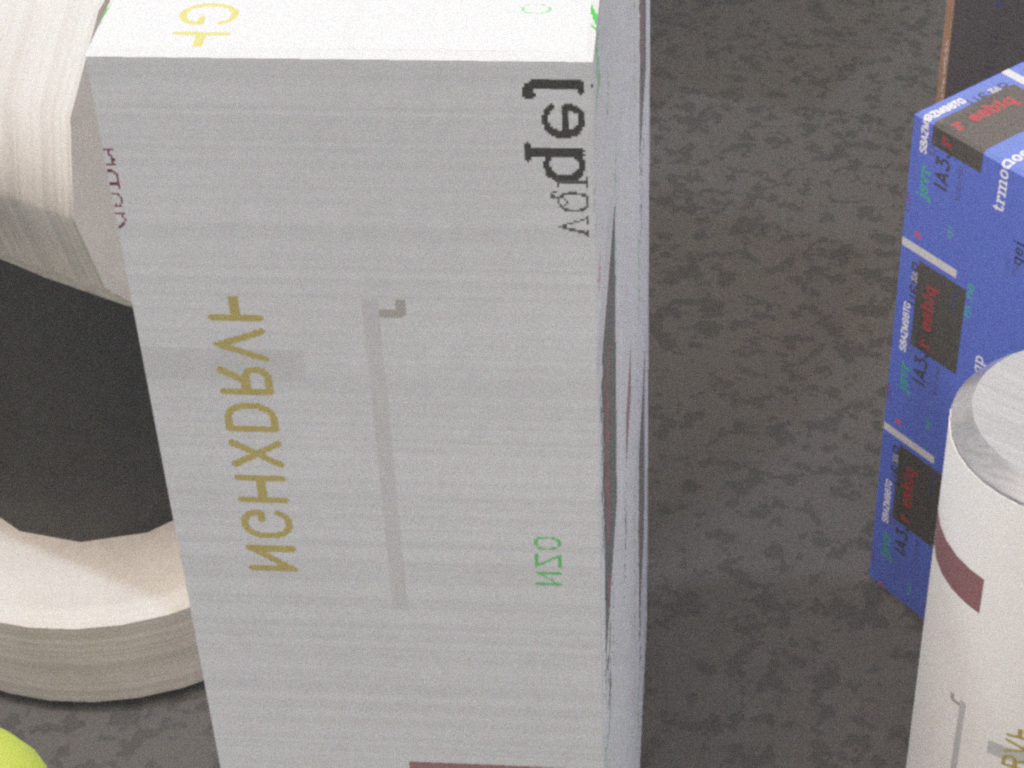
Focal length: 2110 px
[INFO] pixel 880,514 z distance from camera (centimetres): 55.8
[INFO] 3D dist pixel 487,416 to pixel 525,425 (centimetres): 0.5
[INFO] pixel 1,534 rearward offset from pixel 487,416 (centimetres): 28.9
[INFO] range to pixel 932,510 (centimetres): 53.8
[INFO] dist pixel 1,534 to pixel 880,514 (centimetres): 23.1
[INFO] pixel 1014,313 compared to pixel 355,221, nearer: pixel 355,221
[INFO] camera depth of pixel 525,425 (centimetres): 26.1
